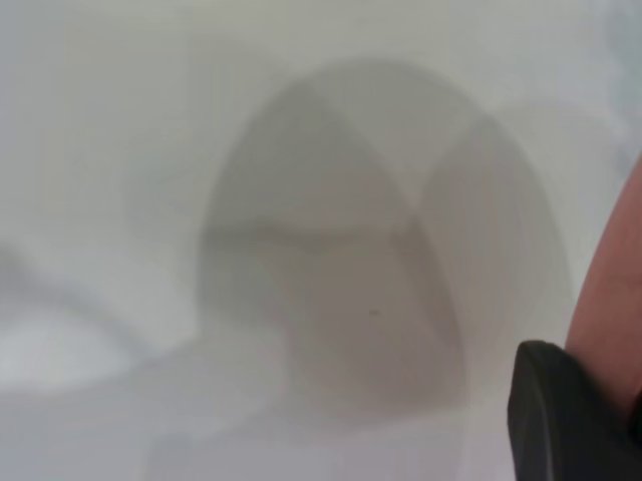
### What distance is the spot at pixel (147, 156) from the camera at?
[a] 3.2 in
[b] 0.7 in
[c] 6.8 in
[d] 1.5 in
[c]

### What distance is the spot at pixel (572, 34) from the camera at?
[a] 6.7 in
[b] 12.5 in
[b]

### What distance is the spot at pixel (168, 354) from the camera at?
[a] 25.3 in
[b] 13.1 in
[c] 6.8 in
[c]

